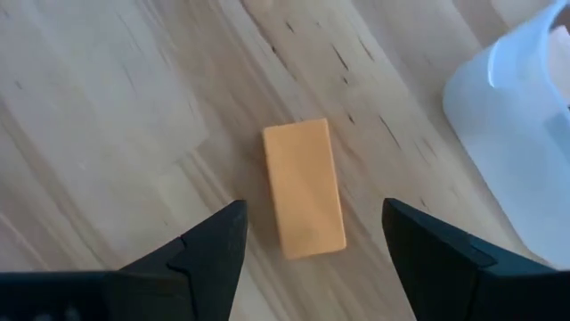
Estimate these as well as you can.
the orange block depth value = 5 inches
